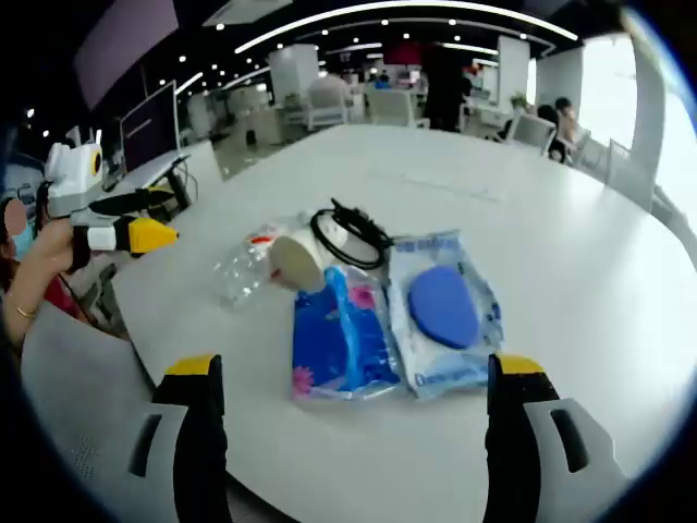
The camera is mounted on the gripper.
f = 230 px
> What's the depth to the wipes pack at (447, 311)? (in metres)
About 0.221 metres
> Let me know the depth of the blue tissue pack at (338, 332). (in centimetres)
About 19.7 centimetres
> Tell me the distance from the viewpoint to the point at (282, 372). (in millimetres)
About 201 millimetres
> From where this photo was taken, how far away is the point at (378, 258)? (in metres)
About 0.293 metres
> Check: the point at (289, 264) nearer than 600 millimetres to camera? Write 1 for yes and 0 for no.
1
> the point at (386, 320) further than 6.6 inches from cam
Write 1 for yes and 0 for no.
1
